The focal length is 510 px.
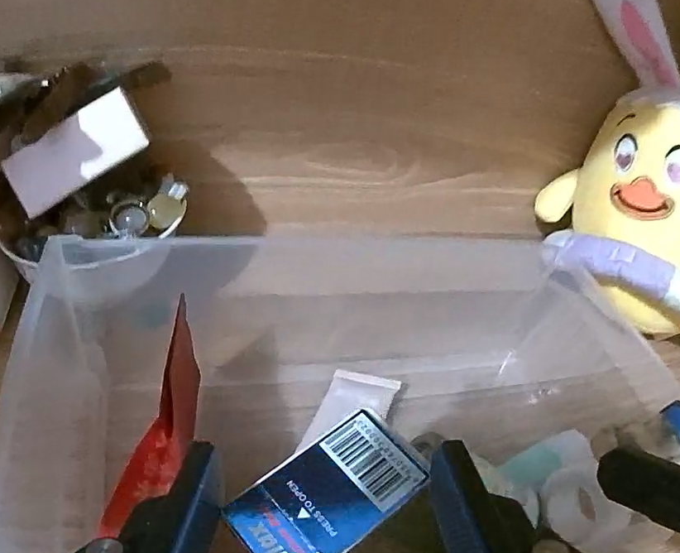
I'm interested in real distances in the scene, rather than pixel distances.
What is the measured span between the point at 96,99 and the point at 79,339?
0.115 meters

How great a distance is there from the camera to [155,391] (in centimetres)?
23.0

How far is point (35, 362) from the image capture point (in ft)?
0.474

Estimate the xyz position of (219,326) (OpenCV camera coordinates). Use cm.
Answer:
(-5.6, 2.3, 23.3)

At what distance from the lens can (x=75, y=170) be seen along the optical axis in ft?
0.725

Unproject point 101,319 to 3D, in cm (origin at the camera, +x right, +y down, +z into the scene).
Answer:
(-10.8, 1.8, 21.3)

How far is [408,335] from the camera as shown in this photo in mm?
271

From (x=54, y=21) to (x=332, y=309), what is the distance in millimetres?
232

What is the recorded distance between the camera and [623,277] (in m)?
0.284

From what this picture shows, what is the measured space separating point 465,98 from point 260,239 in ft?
0.682

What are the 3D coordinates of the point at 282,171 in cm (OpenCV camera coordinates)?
(-3.8, -7.1, 33.7)

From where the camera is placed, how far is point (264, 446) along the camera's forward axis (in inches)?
8.53

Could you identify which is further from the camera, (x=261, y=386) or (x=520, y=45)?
(x=520, y=45)

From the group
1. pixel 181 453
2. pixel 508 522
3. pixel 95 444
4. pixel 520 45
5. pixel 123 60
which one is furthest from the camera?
pixel 520 45

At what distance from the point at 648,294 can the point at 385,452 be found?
0.784ft

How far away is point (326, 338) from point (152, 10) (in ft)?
0.698

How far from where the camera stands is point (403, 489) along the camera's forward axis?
0.382 feet

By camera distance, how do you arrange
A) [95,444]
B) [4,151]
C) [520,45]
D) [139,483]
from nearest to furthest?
[139,483]
[95,444]
[4,151]
[520,45]

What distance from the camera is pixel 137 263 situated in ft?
0.666

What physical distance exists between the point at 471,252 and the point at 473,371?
74 mm

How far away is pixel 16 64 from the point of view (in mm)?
239

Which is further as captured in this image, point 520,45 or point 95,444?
point 520,45
